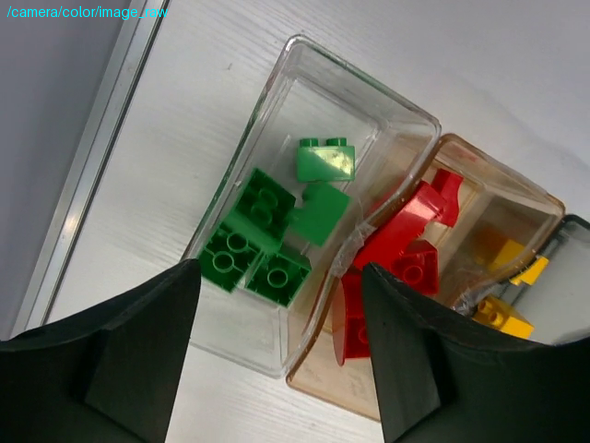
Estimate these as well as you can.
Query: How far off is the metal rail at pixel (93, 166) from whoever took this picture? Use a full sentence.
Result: The range from the camera to the metal rail at pixel (93, 166) is 22.6 centimetres.
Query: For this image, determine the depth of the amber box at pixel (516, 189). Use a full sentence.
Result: The image puts the amber box at pixel (516, 189) at a depth of 18.8 centimetres.
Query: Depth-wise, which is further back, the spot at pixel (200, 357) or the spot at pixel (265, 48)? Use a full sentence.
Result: Between the spot at pixel (200, 357) and the spot at pixel (265, 48), the one lying at greater depth is the spot at pixel (200, 357).
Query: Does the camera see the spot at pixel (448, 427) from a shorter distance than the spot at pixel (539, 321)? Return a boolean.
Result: true
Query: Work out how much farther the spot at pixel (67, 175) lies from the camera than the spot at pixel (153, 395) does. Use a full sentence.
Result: Subtracting the depth of the spot at pixel (153, 395) from that of the spot at pixel (67, 175) gives 12.6 centimetres.
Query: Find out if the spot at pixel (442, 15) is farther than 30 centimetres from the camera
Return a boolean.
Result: false
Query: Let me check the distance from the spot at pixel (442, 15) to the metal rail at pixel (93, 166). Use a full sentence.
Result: A string stretched from the spot at pixel (442, 15) to the metal rail at pixel (93, 166) would measure 22.9 centimetres.
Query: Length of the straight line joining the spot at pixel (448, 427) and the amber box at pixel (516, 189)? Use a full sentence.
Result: The amber box at pixel (516, 189) lies at a distance from the spot at pixel (448, 427) of about 15.9 centimetres.
